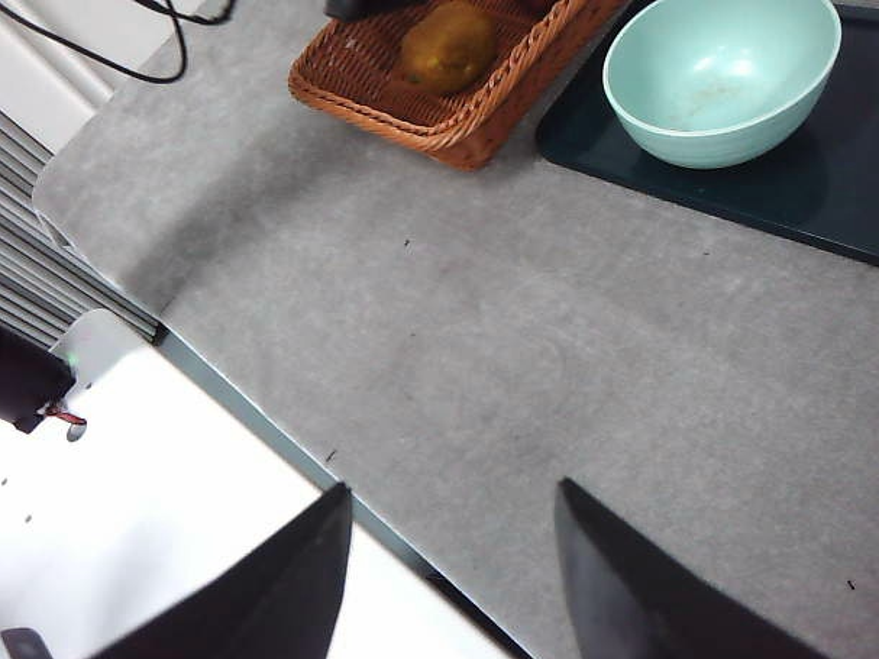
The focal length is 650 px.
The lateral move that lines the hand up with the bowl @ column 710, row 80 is 16.1 centimeters right.
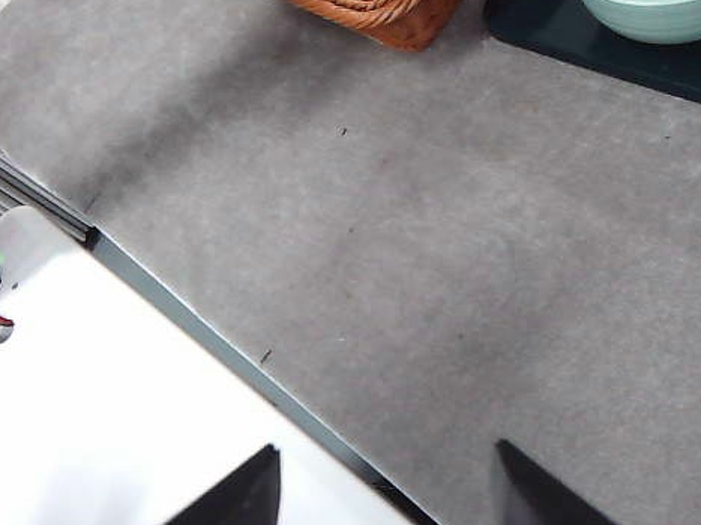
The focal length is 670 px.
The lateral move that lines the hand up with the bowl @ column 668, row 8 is 13.2 centimeters right.
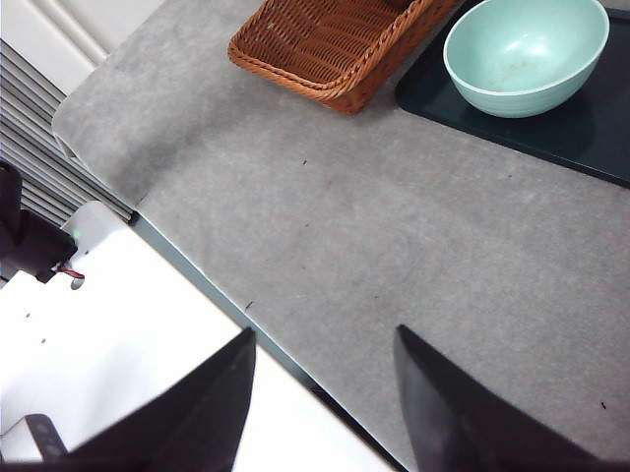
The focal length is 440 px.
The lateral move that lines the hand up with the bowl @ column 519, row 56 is 17.7 centimeters right.
